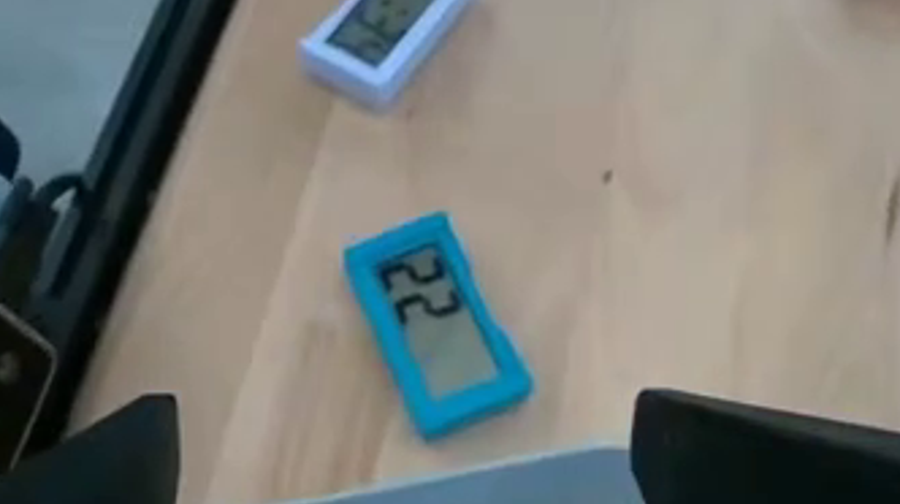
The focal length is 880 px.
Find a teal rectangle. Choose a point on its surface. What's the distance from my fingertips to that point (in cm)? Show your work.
Where the fingertips would meet: at (420, 434), depth ≈ 10.9 cm
Teal rectangle: at (437, 329), depth ≈ 26.2 cm
Ahead = object depth - fingertip depth = 26.2 - 10.9 = 15.3 cm
Right of the fingertips ≈ 2.0 cm
Down from the fingertips ≈ -0.5 cm
Total distance = sqrt(ahead^2 + right^2 + down^2) = sqrt(15.3^2 + 2.0^2 + (-0.5)^2) = 15.4 cm
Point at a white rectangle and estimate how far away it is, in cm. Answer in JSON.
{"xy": [389, 14], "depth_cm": 30.9}
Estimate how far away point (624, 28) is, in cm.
31.2
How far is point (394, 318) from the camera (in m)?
0.263
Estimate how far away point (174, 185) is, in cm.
30.6
